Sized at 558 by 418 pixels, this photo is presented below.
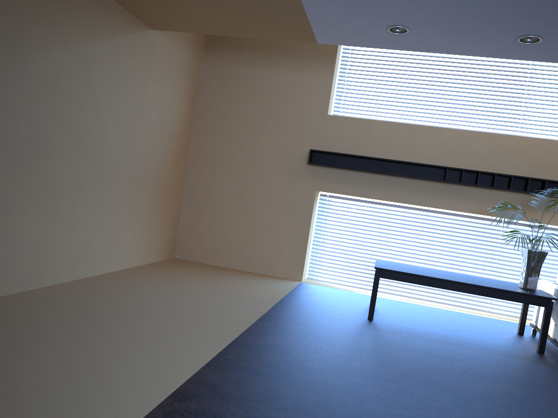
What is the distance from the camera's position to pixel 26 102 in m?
4.17

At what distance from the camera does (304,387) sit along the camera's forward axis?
3.20 m

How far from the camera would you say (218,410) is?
2696mm

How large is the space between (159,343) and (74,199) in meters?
2.17

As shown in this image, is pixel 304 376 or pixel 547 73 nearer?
pixel 304 376

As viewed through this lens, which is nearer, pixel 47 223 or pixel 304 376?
pixel 304 376

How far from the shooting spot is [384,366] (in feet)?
12.8

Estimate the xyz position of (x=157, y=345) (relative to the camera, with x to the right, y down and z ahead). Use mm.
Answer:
(-905, 920, 3589)

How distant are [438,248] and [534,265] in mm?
1906

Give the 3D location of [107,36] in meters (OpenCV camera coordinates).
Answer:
(-1.82, -1.96, 5.12)

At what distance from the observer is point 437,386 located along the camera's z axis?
3616 millimetres

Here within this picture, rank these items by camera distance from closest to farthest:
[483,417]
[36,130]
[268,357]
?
[483,417] → [268,357] → [36,130]

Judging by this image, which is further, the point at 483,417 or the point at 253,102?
the point at 253,102

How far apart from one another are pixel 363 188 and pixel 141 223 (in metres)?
3.19

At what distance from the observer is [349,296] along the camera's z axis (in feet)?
22.0

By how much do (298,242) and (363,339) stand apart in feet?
9.44

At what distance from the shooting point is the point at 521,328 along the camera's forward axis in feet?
19.2

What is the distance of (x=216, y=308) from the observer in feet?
16.1

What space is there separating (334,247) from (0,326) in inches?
197

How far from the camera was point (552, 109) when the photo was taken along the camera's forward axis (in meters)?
6.86

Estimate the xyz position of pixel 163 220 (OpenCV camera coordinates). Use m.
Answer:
(-1.71, -0.02, 7.13)

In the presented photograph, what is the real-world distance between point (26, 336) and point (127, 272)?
267cm

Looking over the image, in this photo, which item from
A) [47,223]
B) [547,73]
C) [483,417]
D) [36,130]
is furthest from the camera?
[547,73]
